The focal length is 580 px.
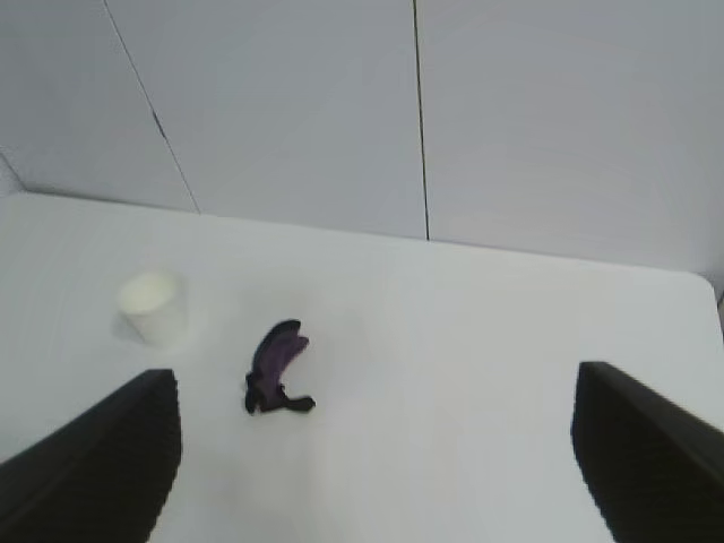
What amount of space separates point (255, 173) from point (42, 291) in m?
0.329

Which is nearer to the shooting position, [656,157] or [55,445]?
[55,445]

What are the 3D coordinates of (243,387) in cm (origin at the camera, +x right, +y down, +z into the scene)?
(-13.6, 14.5, 65.0)

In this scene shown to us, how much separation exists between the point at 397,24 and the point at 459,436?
1.387 feet

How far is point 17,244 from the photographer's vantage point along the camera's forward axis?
88.8cm

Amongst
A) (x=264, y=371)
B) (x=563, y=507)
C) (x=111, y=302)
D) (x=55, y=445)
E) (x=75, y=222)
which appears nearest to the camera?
(x=55, y=445)

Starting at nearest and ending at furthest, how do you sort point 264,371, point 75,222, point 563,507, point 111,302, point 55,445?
point 55,445
point 563,507
point 264,371
point 111,302
point 75,222

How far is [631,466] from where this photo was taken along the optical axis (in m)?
0.099

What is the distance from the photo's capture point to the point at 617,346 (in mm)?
665

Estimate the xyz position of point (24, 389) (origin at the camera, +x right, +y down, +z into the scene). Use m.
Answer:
(-0.389, 0.150, 0.668)

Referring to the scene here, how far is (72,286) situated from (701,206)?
797 mm

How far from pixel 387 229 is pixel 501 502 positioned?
1.369 ft

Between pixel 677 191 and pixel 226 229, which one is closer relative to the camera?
pixel 677 191

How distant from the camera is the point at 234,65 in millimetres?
687

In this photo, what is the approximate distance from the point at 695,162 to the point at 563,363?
255 mm

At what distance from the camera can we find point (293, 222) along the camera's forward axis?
886mm

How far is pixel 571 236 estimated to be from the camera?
0.736 m

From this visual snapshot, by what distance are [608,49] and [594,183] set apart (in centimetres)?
16.4

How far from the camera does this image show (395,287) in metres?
0.766

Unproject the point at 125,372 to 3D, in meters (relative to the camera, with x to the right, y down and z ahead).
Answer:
(-0.279, 0.133, 0.677)

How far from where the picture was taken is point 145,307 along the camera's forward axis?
2.179 feet

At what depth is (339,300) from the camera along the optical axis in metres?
0.752
